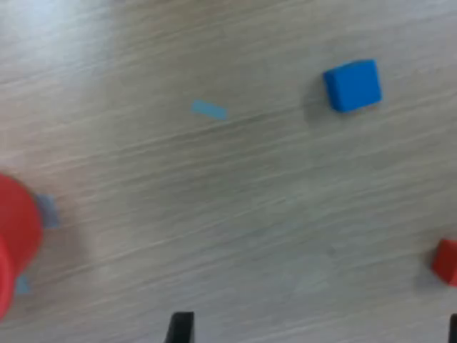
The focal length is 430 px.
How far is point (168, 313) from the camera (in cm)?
32.3
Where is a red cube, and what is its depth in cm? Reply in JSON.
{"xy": [445, 264], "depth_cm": 31.4}
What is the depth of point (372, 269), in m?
0.327
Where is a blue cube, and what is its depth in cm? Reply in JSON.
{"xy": [353, 85], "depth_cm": 26.6}
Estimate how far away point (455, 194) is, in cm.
31.7
